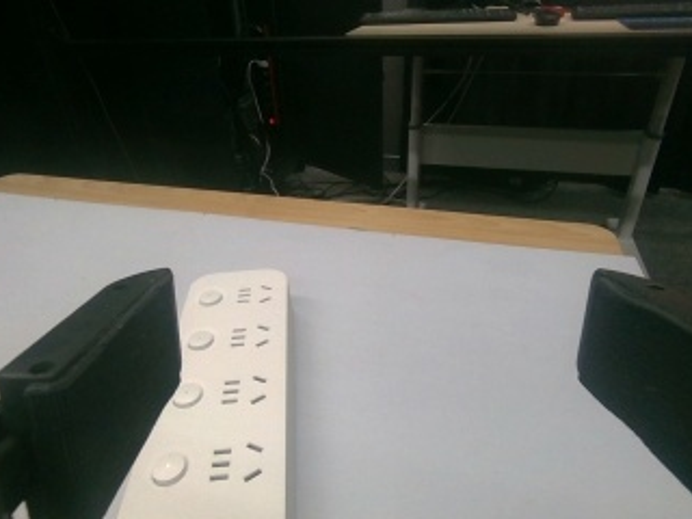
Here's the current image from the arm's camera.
Question: Answer this for the image: the surface at (x=329, y=316) closer to the camera than the surface at (x=515, y=111)?
a) No
b) Yes
Answer: b

Question: I want the one farther from the camera, the surface at (x=552, y=107) or the surface at (x=135, y=174).
a) the surface at (x=552, y=107)
b) the surface at (x=135, y=174)
Answer: a

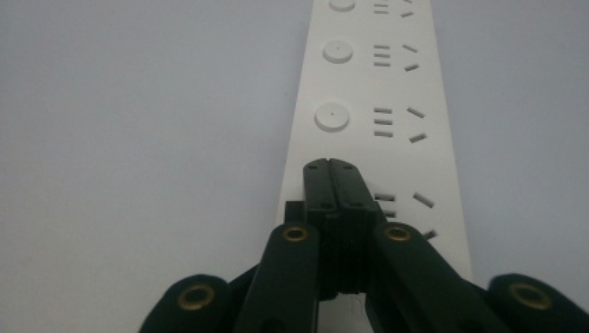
Question: Answer this for the image: the surface at (x=550, y=158) closer to the camera than the surface at (x=407, y=194)?
a) Yes
b) No
Answer: b

Question: I want the one farther from the camera, the surface at (x=535, y=211) or the surface at (x=307, y=249).
a) the surface at (x=535, y=211)
b) the surface at (x=307, y=249)
Answer: a

